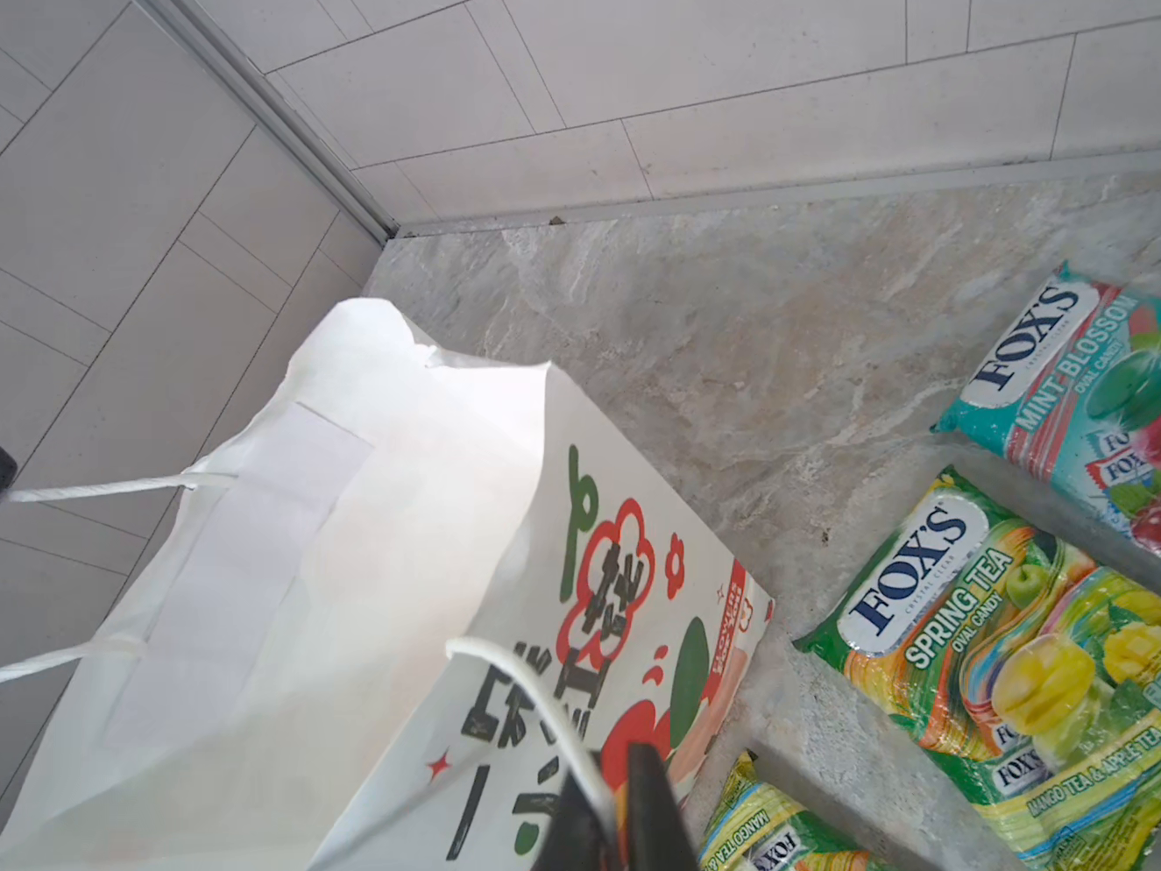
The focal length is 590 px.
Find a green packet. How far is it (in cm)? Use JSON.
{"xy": [1054, 683], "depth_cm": 28.9}
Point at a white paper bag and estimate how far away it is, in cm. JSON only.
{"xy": [283, 694], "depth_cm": 25.0}
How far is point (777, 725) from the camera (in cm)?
34.4
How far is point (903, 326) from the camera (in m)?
0.410
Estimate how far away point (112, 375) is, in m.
0.586
